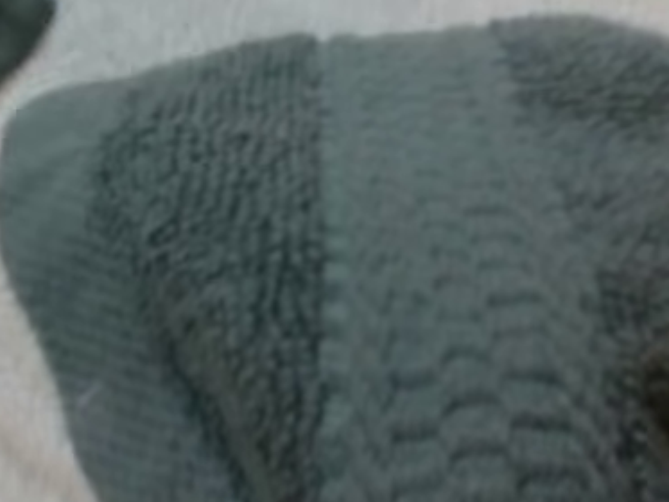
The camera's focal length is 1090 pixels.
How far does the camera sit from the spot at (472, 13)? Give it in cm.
50.4 centimeters
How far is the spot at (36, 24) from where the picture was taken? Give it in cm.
52.0 centimeters
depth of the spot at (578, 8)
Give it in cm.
49.4 centimeters
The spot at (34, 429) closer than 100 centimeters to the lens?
Yes
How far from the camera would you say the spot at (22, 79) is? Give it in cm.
51.4 centimeters
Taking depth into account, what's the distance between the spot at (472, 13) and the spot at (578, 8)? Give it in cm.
4.7 centimeters
